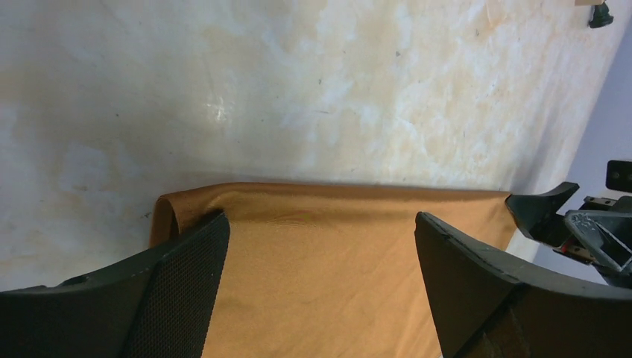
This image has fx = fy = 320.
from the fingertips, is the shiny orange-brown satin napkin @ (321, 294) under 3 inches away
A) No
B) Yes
A)
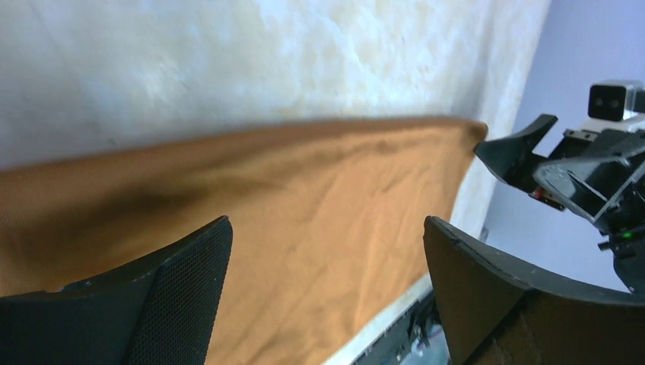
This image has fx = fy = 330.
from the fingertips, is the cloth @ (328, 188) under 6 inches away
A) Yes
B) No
A)
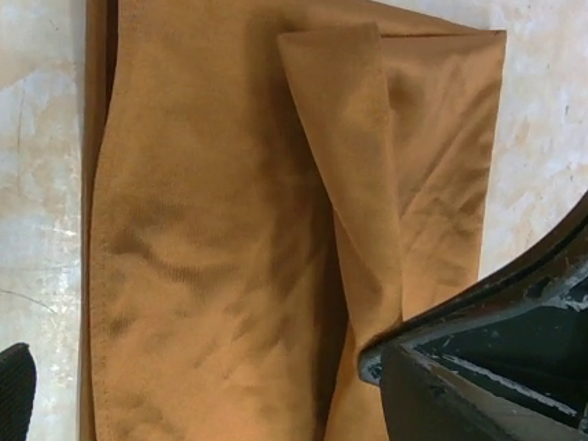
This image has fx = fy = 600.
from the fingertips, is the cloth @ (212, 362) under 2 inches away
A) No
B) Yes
A)
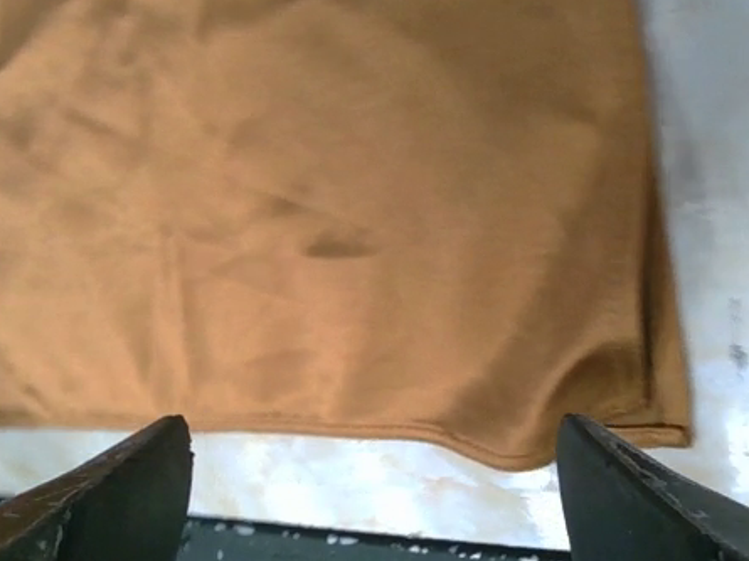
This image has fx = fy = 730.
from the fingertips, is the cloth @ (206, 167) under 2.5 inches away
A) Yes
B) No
B)
